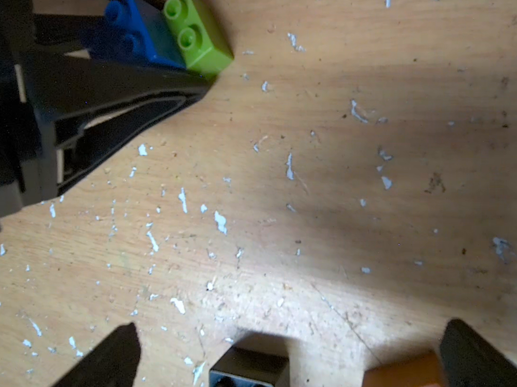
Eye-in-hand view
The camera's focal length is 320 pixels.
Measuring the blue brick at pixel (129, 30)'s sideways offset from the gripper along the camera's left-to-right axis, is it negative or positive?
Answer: Negative
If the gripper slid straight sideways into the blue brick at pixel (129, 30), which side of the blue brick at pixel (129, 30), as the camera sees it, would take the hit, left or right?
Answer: Right
